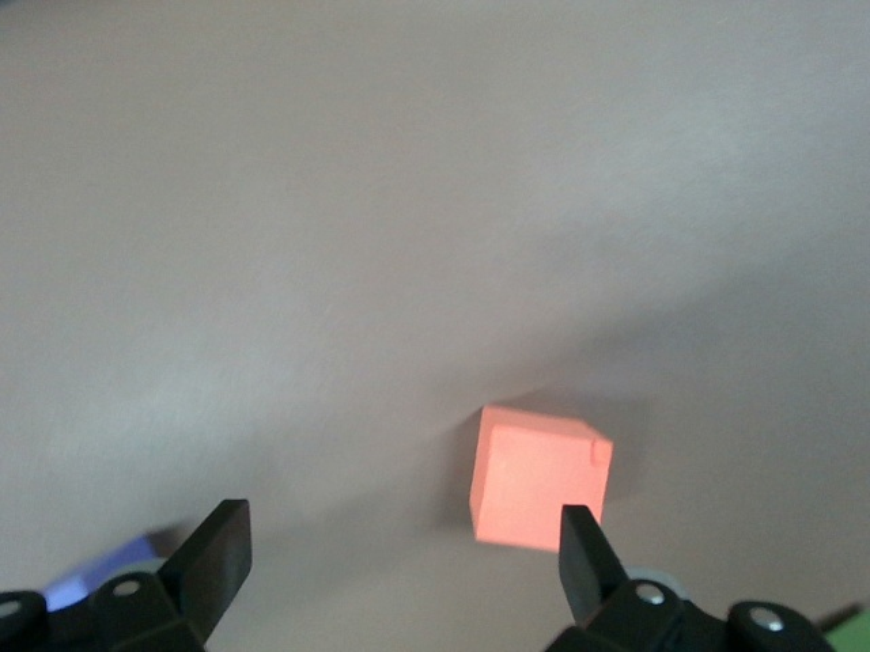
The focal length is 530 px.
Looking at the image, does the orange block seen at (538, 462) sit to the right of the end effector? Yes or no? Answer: yes
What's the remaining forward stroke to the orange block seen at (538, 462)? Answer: roughly 102 mm
